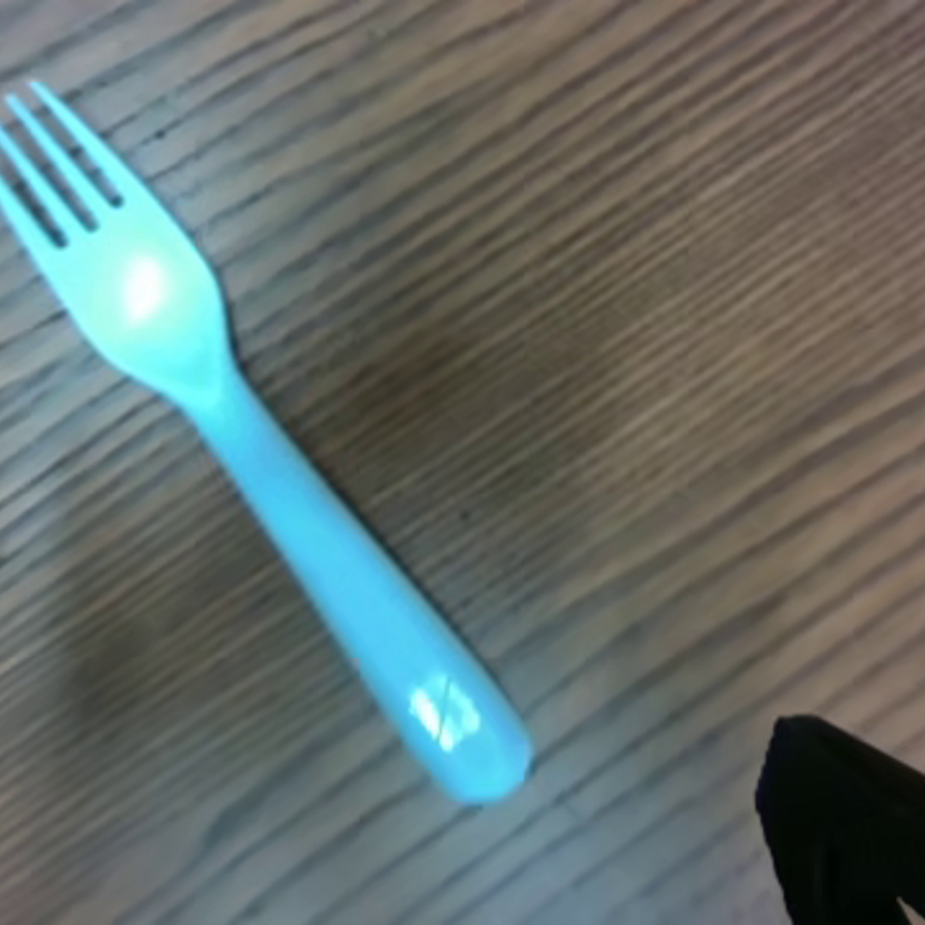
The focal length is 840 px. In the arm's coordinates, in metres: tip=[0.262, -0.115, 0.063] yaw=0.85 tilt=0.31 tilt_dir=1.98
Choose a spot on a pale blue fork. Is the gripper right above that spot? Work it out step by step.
Pale blue fork: at (129, 273)
Spot straight below the gripper: (307, 593)
Offset right in the picture ≈ -0.030 m
Offset up in the picture ≈ 0.059 m
Picture right, in the arm's axes = (cos(yaw), sin(yaw)) = (cos(0.85), sin(0.85)) = (0.660, 0.751)
Picture up, in the arm's axes = (-sin(yaw), cos(yaw)) = (-0.751, 0.660)
Move = offset right × picture right + offset up × picture up = -0.030 × (0.660, 0.751) + 0.059 × (-0.751, 0.660) = (-0.064, 0.016) m
Goal = tip + move = (0.262, -0.115) + (-0.064, 0.016) = (0.198, -0.099) m
Length of the move = √((-0.064)² + 0.016²) = 0.066 m
Lined up (within 0.02 m)? 0.066 ≥ 0.02, so no
